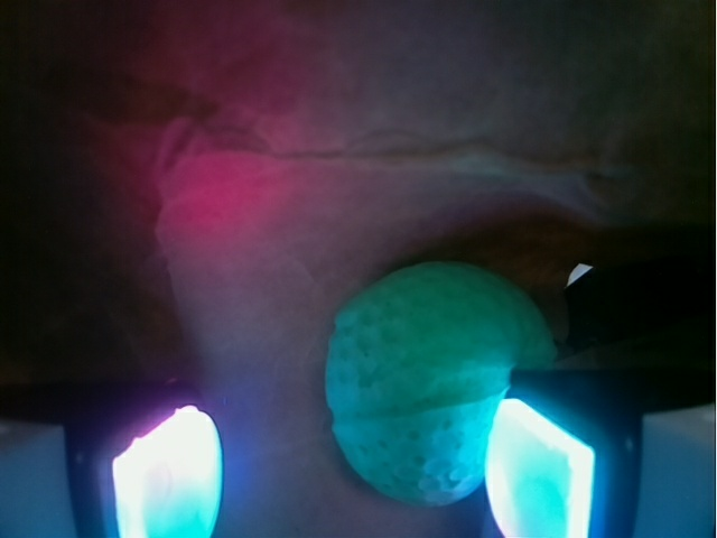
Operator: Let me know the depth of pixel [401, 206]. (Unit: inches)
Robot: Approximately 3.7 in
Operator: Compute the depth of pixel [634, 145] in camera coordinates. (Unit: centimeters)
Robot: Approximately 9.2 cm
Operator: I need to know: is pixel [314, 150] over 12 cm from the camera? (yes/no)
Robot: No
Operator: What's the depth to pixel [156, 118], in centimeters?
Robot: Approximately 9.1 cm
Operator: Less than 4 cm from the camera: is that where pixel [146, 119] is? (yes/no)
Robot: No
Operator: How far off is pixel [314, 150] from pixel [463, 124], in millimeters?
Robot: Approximately 37 mm
